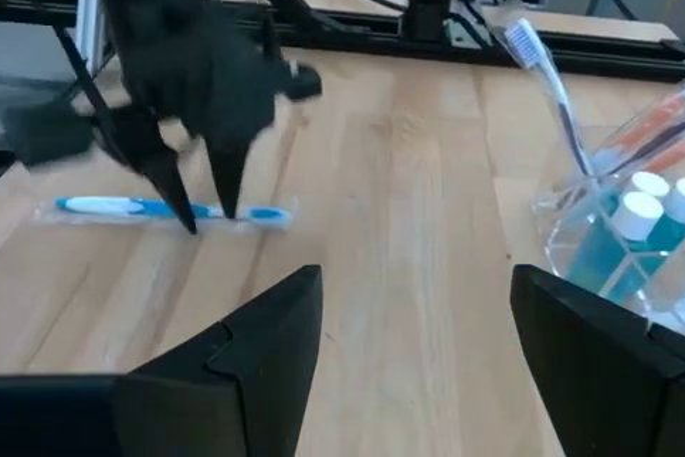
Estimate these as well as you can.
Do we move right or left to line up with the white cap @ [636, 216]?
Right.
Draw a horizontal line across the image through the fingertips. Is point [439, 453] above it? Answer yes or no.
No.
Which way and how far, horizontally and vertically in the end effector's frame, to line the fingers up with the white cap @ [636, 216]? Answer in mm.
Right by 144 millimeters, then down by 45 millimeters.
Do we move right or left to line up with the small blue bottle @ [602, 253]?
Right.
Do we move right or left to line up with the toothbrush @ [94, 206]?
Left.
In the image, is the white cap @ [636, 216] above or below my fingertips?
Above.
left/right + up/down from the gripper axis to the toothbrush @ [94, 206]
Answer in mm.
Left by 230 millimeters, then down by 72 millimeters.
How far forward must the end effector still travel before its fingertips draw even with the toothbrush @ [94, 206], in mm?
~237 millimeters.
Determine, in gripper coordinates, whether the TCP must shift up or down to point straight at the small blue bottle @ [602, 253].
Down.
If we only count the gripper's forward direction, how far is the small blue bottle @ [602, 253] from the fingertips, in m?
~0.180 meters.
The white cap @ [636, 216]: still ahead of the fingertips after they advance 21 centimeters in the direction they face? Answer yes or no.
No.
